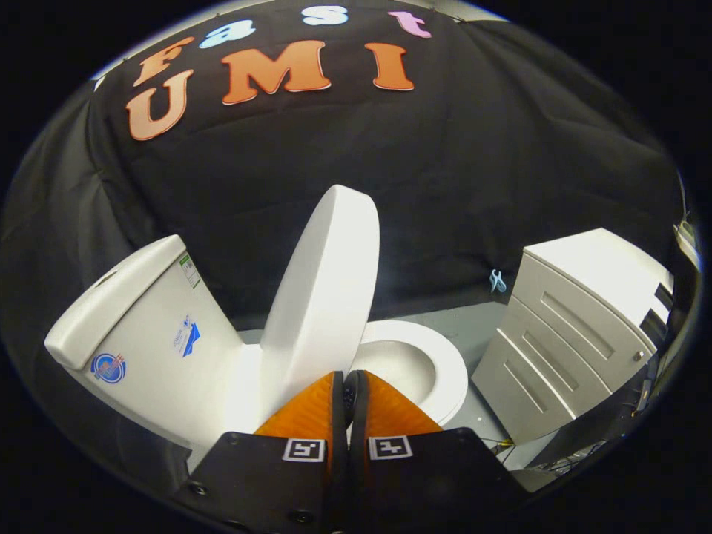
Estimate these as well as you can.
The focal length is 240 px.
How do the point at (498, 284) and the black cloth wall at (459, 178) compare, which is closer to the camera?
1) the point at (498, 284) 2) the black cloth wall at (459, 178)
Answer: 2
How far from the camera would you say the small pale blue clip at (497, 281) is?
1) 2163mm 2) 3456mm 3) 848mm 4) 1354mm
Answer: 4
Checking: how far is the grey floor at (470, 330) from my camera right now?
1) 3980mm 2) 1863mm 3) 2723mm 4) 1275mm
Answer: 4
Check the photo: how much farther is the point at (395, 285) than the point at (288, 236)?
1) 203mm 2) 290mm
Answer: 2
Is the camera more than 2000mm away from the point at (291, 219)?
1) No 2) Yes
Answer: 1
